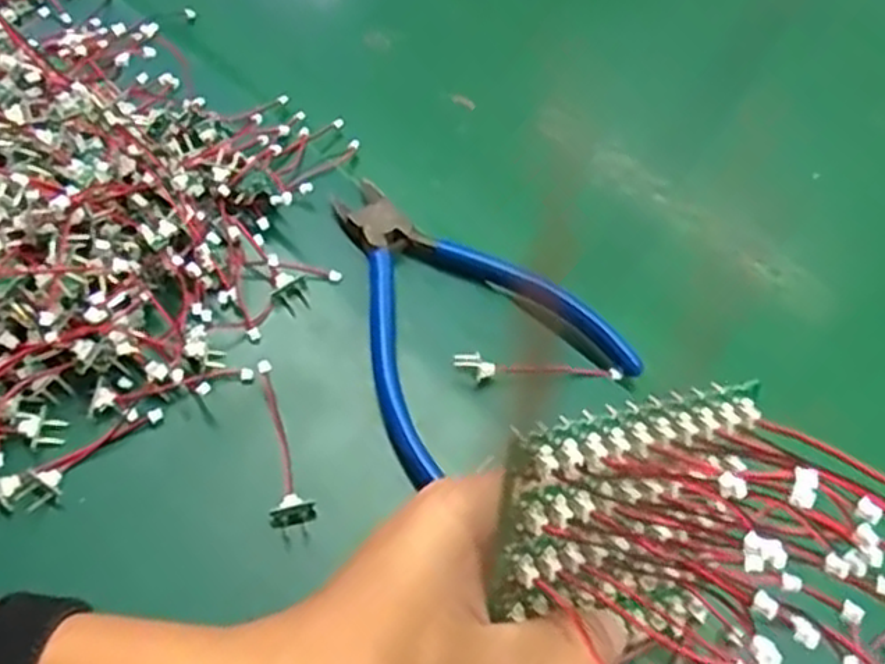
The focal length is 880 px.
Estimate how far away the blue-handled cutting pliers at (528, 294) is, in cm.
37.0
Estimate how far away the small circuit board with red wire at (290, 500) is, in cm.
32.4
